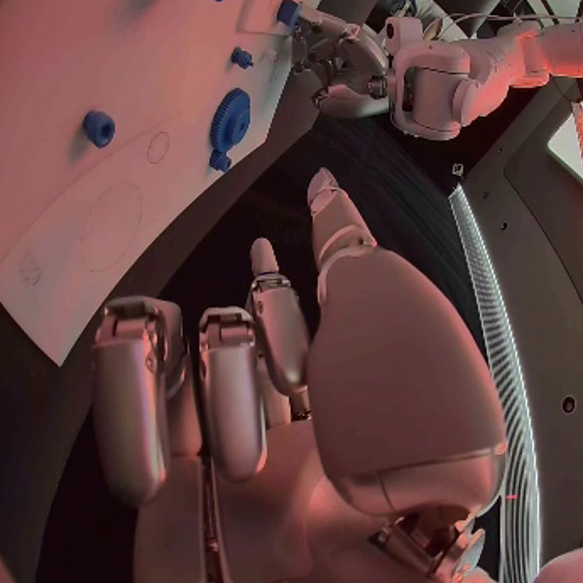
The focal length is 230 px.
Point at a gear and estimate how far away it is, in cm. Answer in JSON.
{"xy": [232, 122], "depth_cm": 20.9}
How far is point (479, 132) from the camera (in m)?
2.259
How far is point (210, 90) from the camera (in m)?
0.163
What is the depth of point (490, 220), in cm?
189.5
